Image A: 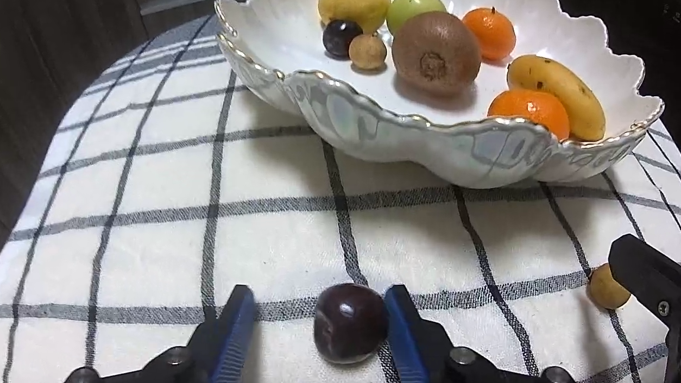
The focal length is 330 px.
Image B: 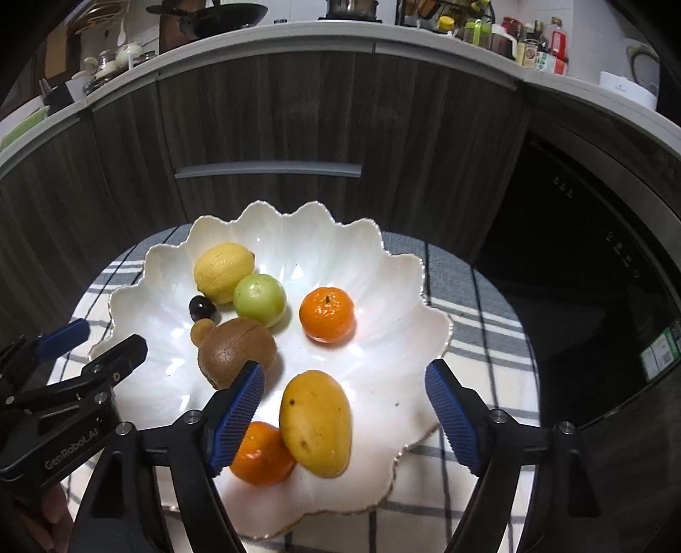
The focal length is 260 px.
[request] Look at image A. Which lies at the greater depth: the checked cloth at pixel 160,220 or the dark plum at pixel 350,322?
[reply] checked cloth
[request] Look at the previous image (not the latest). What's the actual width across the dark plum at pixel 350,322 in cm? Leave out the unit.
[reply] 2.5
